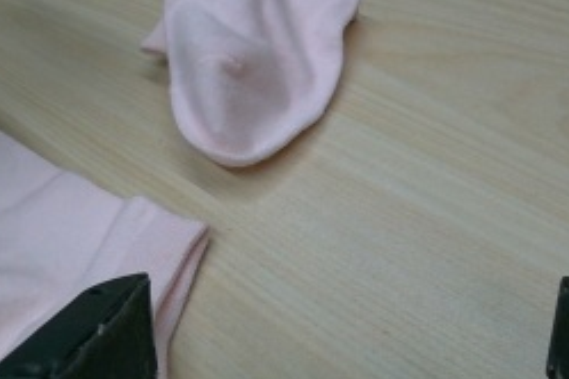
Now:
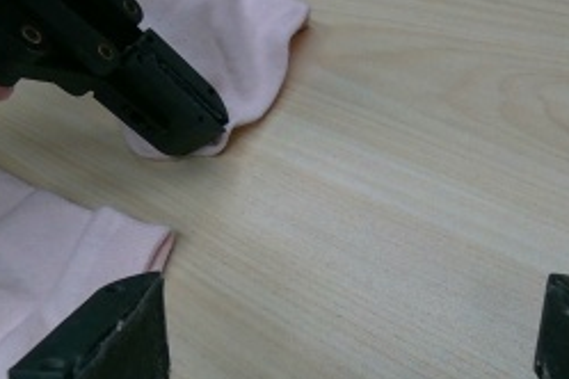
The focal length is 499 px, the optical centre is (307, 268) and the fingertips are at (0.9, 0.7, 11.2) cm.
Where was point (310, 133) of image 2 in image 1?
[358, 134]
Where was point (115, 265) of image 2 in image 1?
[147, 260]
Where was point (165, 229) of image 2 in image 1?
[201, 225]
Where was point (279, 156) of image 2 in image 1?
[323, 155]
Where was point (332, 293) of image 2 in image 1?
[378, 307]
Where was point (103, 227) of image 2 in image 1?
[135, 217]
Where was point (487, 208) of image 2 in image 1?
[545, 229]
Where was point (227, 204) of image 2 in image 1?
[268, 203]
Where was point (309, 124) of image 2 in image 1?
[357, 124]
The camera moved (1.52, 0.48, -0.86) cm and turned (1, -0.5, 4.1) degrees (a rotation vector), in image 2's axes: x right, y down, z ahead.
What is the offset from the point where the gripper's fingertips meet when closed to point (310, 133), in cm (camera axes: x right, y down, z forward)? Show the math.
Match in image 1: (358, 134)
Lens distortion: small
With the camera's turn undone = (358, 134) rotated by (-1, 0.5, -4.1) degrees = (353, 140)
Shift in x = 353 - 310 = 43 px
Pixels from centre = 353 - 307 = 46 px
Depth = (focal length * move right - pixels from centre * move ahead) / shift = (499 * 1.52 - 46 * (-0.86)) / 43 = (758.48 - (-39.56)) / 43 = 798.04 / 43 = 18.6 cm
Right of the camera = (x - centre x) * depth / focal length = (310 - 307) * 18.6 / 499 = 0.1 cm
Down from the camera = (y - centre y) * depth / focal length = (133 - 268) * 18.6 / 499 = -5.0 cm
Offset = (right, down, depth) - fingertips = (0.1, -5.0, 18.6) - (0.9, 0.7, 11.2) = (-0.8, -5.7, 7.4) cm
Would closing now pinch that exact spot? no
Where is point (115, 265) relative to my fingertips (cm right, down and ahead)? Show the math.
Match in image 1: (147, 260)
Lens distortion: small
With the camera's turn undone = (147, 260) rotated by (-1, 0.5, -4.1) degrees = (152, 280)
Shift in x = 152 - 115 = 37 px
Pixels from centre = 152 - 307 = -155 px
Depth = (focal length * move right - pixels from centre * move ahead) / shift = (499 * 1.52 - (-155) * (-0.86)) / 37 = (758.48 - 133.3) / 37 = 625.18 / 37 = 16.9 cm
Right of the camera = (x - centre x) * depth / focal length = (115 - 307) * 16.9 / 499 = -6.5 cm
Down from the camera = (y - centre y) * depth / focal length = (265 - 268) * 16.9 / 499 = -0.1 cm
Offset = (right, down, depth) - fingertips = (-6.5, -0.1, 16.9) - (0.9, 0.7, 11.2) = (-7.4, -0.8, 5.7) cm
Would closing now pinch that exact spot? no
